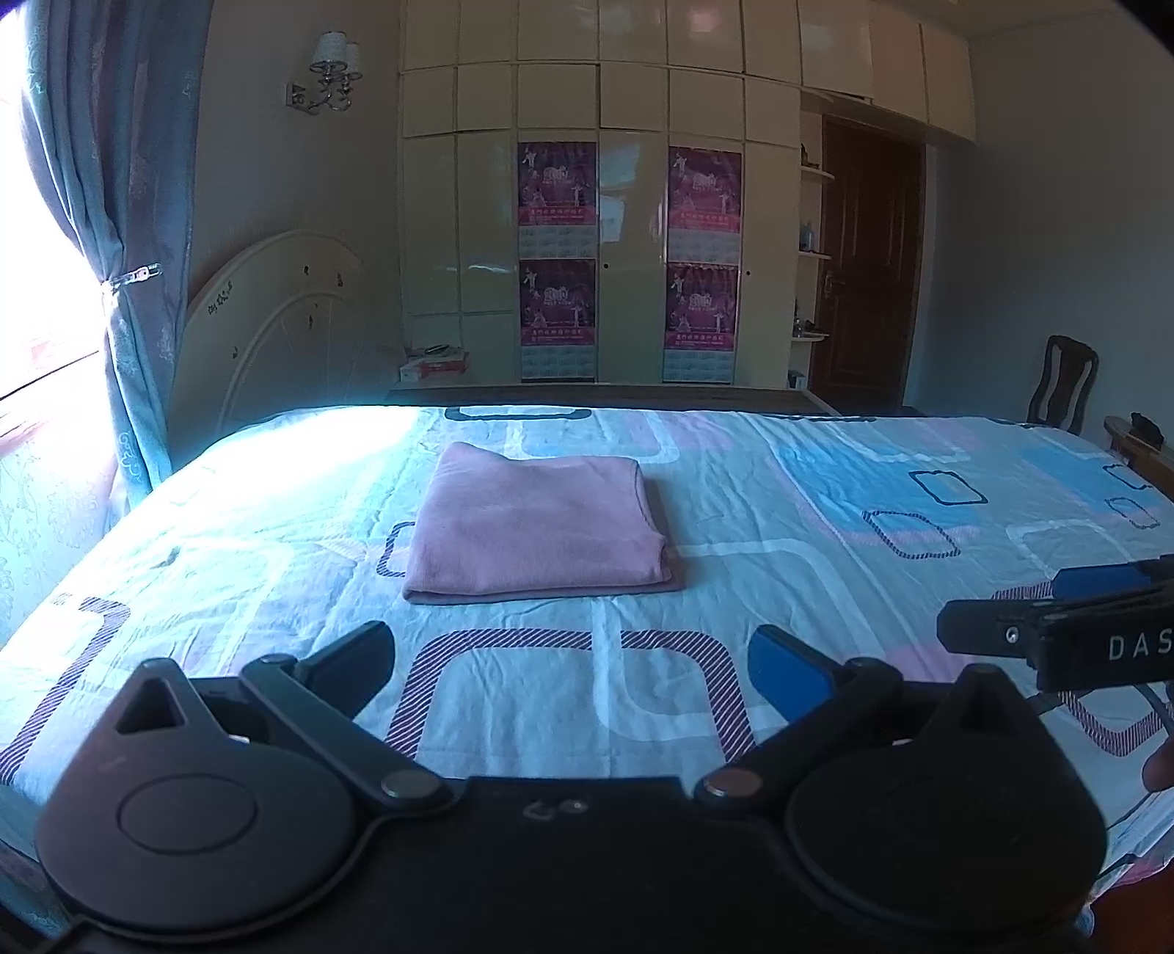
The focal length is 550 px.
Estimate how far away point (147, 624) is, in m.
0.405
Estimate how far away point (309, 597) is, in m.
0.480
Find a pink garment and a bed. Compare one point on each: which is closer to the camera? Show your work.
Pink garment: pixel (540, 525), depth ~ 55.2 cm
Bed: pixel (734, 529), depth ~ 61.5 cm
Comparison: 55.2 < 61.5
Closer to the camera: pink garment
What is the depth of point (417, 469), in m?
0.743
